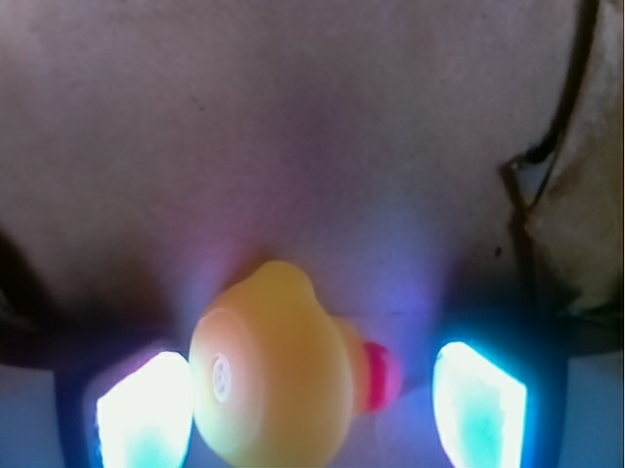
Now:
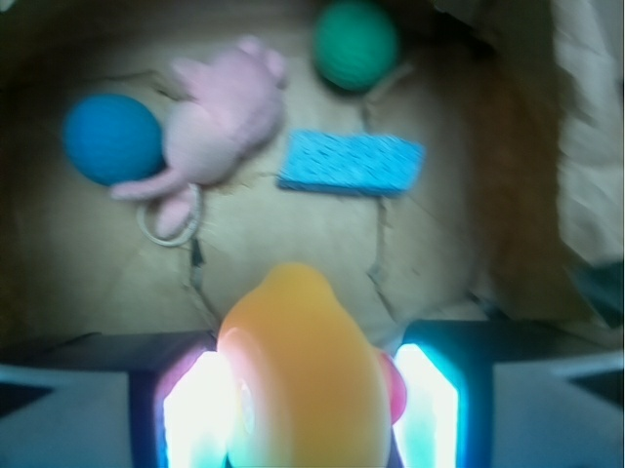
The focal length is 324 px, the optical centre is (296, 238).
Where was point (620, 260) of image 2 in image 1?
out of view
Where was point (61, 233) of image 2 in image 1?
out of view
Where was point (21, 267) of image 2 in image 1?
out of view
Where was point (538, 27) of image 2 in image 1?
moved
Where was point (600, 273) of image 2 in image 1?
moved
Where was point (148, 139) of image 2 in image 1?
out of view
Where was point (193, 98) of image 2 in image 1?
out of view
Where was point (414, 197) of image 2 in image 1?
out of view
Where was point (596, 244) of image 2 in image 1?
out of view
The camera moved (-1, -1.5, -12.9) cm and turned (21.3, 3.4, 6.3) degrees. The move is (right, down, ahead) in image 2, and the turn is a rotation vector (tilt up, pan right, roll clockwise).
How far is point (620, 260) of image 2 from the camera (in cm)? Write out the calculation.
In image 1: out of view, so can't triangulate
Depth by eye ≈ 8.1 cm
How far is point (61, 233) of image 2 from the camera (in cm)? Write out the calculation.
In image 1: out of view, so can't triangulate
Depth by eye ≈ 16.0 cm
